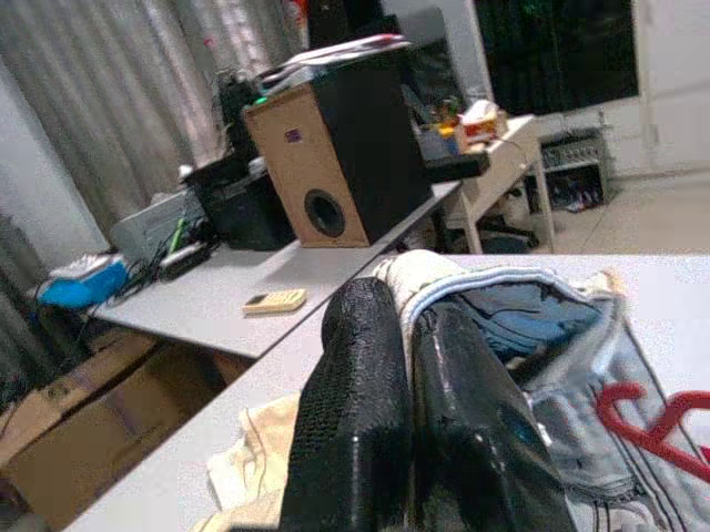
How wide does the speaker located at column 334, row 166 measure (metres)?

0.31 metres

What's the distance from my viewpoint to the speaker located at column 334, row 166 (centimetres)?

84 centimetres

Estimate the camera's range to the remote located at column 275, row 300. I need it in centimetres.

78 centimetres

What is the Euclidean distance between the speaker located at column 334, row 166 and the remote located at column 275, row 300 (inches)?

11 inches

